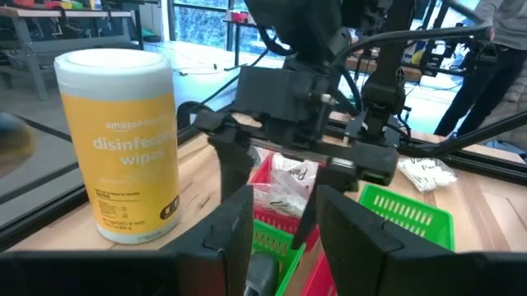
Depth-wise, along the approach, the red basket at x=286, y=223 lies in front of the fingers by 0.168 meters.
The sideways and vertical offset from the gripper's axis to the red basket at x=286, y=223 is 0.014 meters right and 0.131 meters down.
